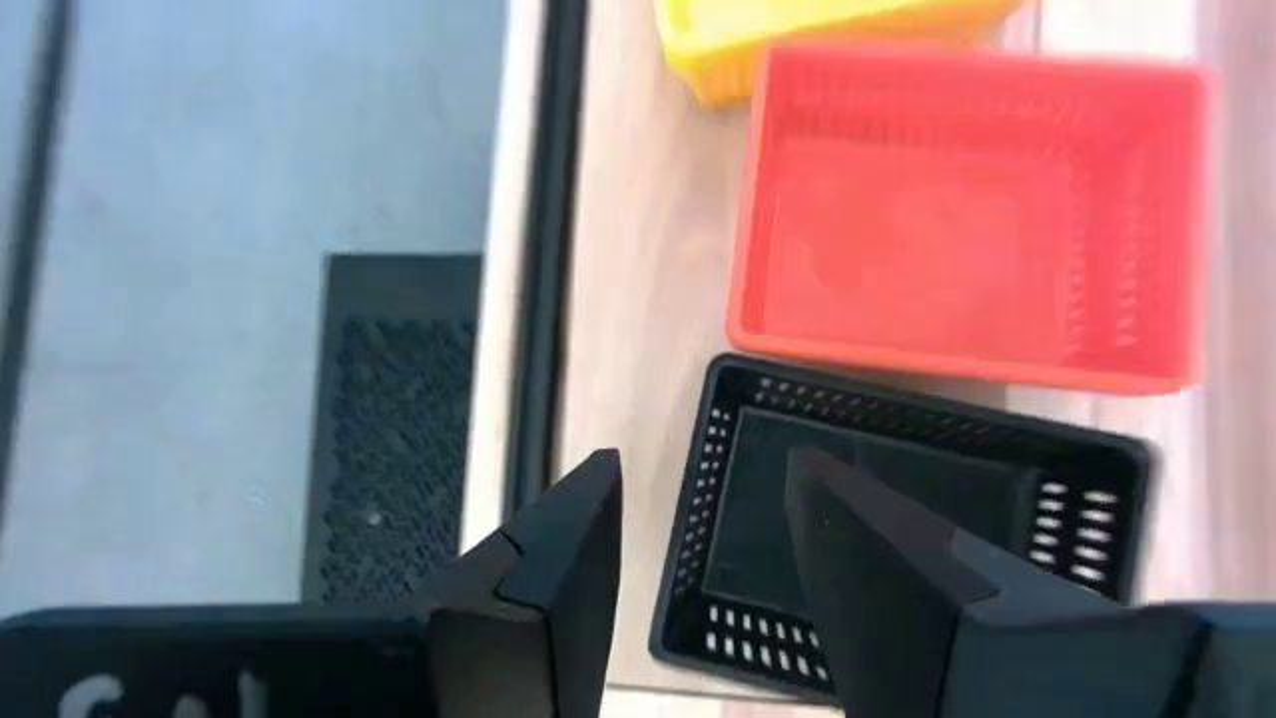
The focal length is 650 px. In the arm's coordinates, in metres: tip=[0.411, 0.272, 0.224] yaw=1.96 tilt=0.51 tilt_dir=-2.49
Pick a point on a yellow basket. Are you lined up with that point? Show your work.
Yellow basket: at (732, 36)
Spot straight below the gripper: (726, 465)
Error right in the image ≈ 0.007 m
Error up in the image ≈ 0.162 m
Image right, in the arm's axes = (cos(yaw), sin(yaw)) = (cos(1.96), sin(1.96)) = (-0.379, 0.925)
Image up, in the arm's axes = (-sin(yaw), cos(yaw)) = (-0.925, -0.379)
Move = error right × image right + error up × image up = 0.007 × (-0.379, 0.925) + 0.162 × (-0.925, -0.379) = (-0.153, -0.055) m
Goal = tip + move = (0.411, 0.272) + (-0.153, -0.055) = (0.258, 0.217) m
Length of the move = √((-0.153)² + (-0.055)²) = 0.163 m
Lined up (within 0.02 m)? 0.163 ≥ 0.02, so no
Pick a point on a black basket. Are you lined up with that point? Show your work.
Black basket: at (1039, 481)
Spot straight below the gripper: (726, 465)
Error right in the image ≈ 0.129 m
Error up in the image ≈ -0.007 m
Image right, in the arm's axes = (cos(yaw), sin(yaw)) = (cos(1.96), sin(1.96)) = (-0.379, 0.925)
Image up, in the arm's axes = (-sin(yaw), cos(yaw)) = (-0.925, -0.379)
Move = error right × image right + error up × image up = 0.129 × (-0.379, 0.925) + (-0.007) × (-0.925, -0.379) = (-0.042, 0.122) m
Goal = tip + move = (0.411, 0.272) + (-0.042, 0.122) = (0.369, 0.394) m
Length of the move = √((-0.042)² + 0.122²) = 0.129 m
Lined up (within 0.02 m)? 0.129 ≥ 0.02, so no
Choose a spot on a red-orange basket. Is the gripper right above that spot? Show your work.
Red-orange basket: at (971, 240)
Spot straight below the gripper: (726, 465)
Error right in the image ≈ 0.108 m
Error up in the image ≈ 0.097 m
Image right, in the arm's axes = (cos(yaw), sin(yaw)) = (cos(1.96), sin(1.96)) = (-0.379, 0.925)
Image up, in the arm's axes = (-sin(yaw), cos(yaw)) = (-0.925, -0.379)
Move = error right × image right + error up × image up = 0.108 × (-0.379, 0.925) + 0.097 × (-0.925, -0.379) = (-0.131, 0.063) m
Goal = tip + move = (0.411, 0.272) + (-0.131, 0.063) = (0.280, 0.335) m
Length of the move = √((-0.131)² + 0.063²) = 0.145 m
Lined up (within 0.02 m)? 0.145 ≥ 0.02, so no
